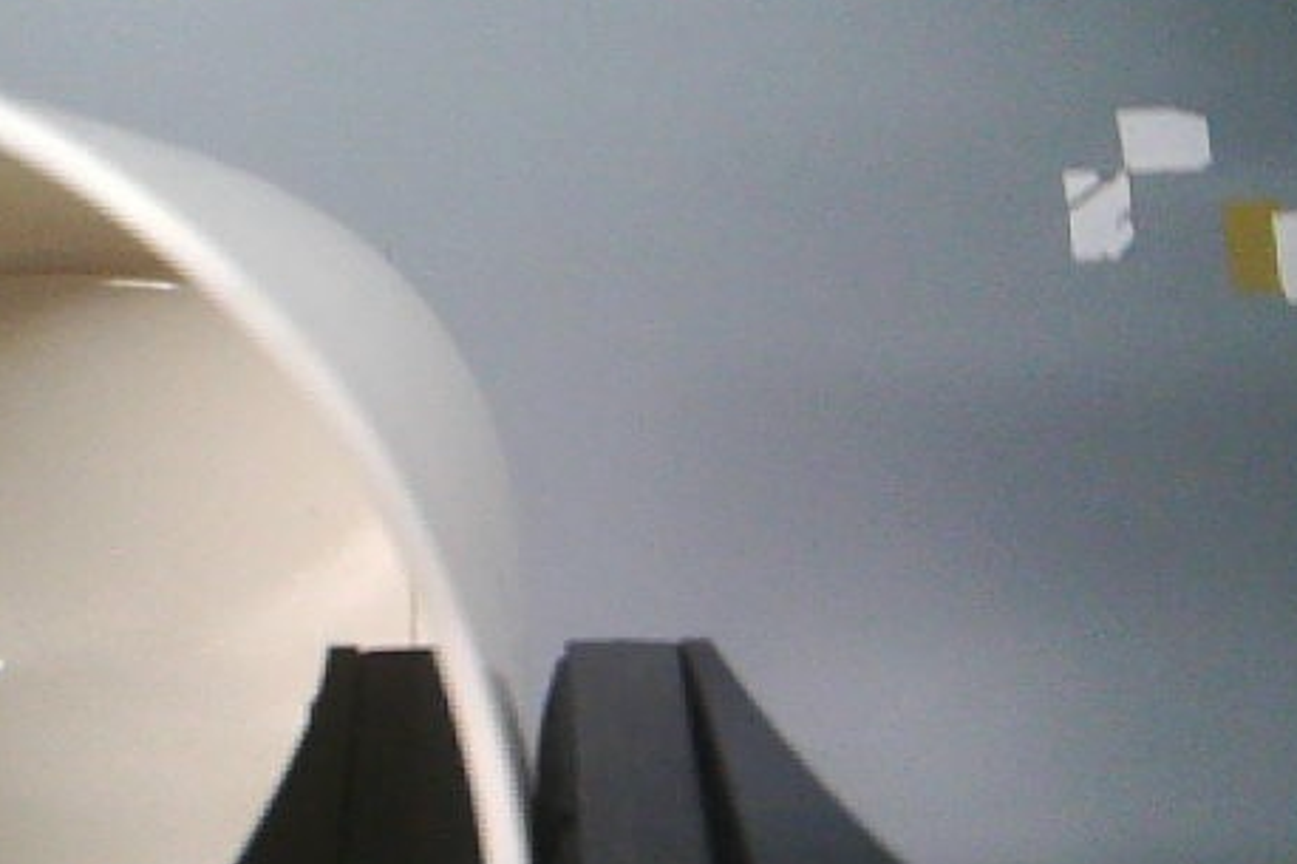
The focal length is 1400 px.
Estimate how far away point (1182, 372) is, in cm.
109.1
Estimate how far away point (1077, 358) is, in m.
1.099
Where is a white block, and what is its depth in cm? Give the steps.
Position in the image: (1162, 140)
Opposite edges: (1120, 140), (1207, 140)
Size in pixels = 1207 - 1120 = 87 px
Real size ≈ 6.9 cm
Distance = focal length × real size / size in pixels = 1400 × 6.9 / 87 = 111.0 cm
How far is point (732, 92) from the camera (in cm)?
118.4
